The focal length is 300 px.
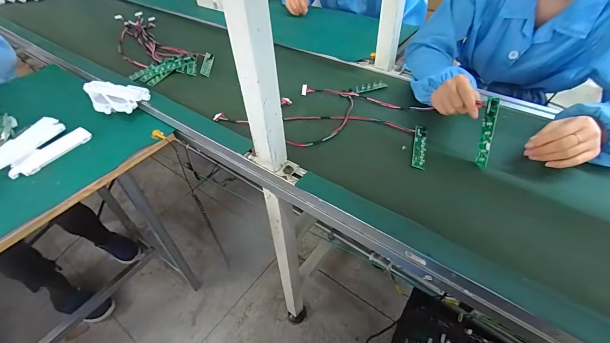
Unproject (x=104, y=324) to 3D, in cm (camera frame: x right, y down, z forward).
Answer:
(-71.3, 54.2, 108.3)

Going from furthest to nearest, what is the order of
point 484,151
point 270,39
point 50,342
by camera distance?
point 50,342, point 484,151, point 270,39

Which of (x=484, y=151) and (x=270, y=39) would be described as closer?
(x=270, y=39)

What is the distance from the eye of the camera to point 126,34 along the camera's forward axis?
1.008 m

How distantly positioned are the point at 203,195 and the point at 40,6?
1077 mm

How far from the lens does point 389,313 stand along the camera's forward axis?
1072 mm

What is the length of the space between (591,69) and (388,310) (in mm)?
884

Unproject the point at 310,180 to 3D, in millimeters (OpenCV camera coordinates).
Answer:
(10, 16, 526)

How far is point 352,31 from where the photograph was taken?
1.041 m

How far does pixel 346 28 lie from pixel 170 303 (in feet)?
3.891

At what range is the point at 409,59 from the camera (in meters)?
0.768

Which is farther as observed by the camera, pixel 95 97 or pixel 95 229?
pixel 95 229

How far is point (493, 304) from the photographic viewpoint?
1.332 feet

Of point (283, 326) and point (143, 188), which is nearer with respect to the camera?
point (283, 326)

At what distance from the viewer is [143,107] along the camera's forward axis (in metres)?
0.713

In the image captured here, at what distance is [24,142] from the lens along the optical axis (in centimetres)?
63.9

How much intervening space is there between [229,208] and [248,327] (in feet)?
1.750

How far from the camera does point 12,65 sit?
922 mm

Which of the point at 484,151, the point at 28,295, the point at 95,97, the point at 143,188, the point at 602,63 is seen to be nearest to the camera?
the point at 484,151

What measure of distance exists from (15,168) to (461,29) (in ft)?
3.379

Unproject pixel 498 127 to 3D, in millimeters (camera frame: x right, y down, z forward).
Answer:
(411, -93, 646)

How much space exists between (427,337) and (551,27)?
0.835 m

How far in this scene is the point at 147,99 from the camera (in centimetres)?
72.5
